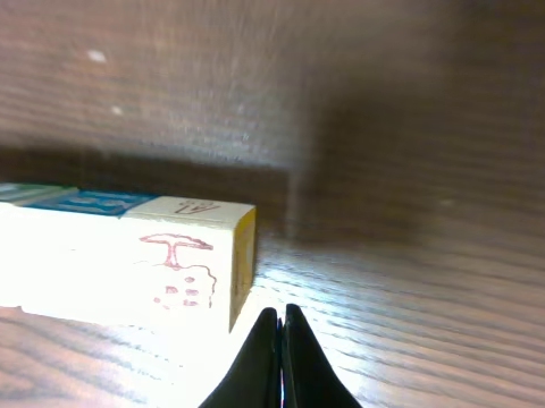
(1) Looking at this photo, would you say the spot at pixel (341, 158) is nearer to the camera than the spot at pixel (130, 384)? (Y/N)
Solution: Y
(2) How far does the camera sit from the spot at pixel (192, 363)? Use a full sentence.
Solution: The camera sees the spot at pixel (192, 363) at a depth of 0.131 metres.
(3) I'd like the distance from the camera to the spot at pixel (66, 371). Use a full sentence.
Solution: The depth of the spot at pixel (66, 371) is 0.140 metres.
(4) The spot at pixel (130, 384) and the spot at pixel (66, 371): distance? Use a full sentence.
Solution: The distance of the spot at pixel (130, 384) from the spot at pixel (66, 371) is about 0.026 metres.
(5) What distance separates the spot at pixel (470, 142) from the camera? Use a full sentence.
Solution: Looking through the camera, the spot at pixel (470, 142) is about 0.104 metres away.
